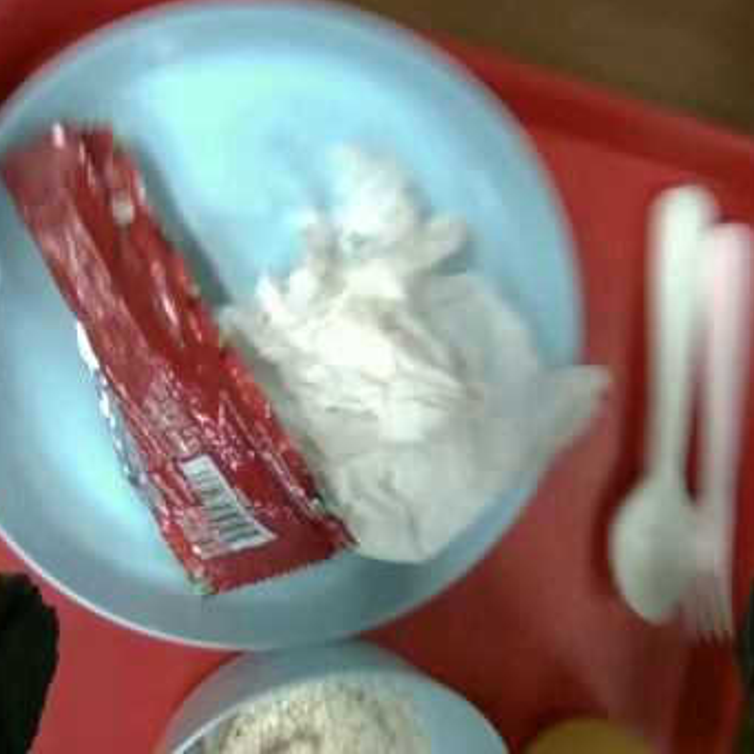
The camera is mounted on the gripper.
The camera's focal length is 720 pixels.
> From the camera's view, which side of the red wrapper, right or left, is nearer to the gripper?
Right
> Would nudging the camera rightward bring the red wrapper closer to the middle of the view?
No
